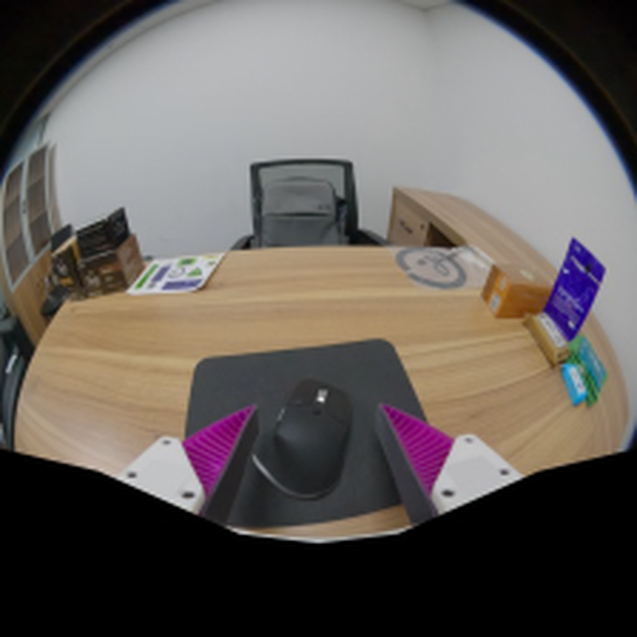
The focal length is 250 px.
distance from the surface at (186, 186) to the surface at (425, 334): 167.3 cm.
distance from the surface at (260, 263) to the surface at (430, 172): 151.1 cm.
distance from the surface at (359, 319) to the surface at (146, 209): 181.1 cm.
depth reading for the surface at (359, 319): 35.6 cm.
